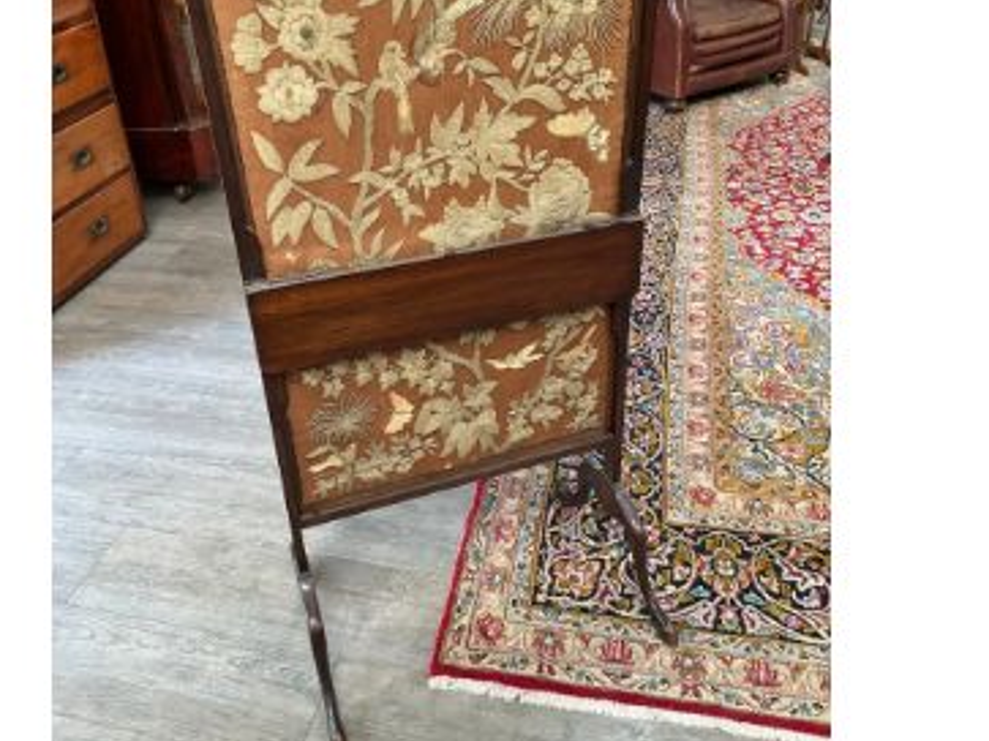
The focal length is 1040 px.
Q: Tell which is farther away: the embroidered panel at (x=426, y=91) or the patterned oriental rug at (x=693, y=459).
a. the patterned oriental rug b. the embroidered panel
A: a
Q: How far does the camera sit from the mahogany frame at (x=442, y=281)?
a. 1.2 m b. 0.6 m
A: a
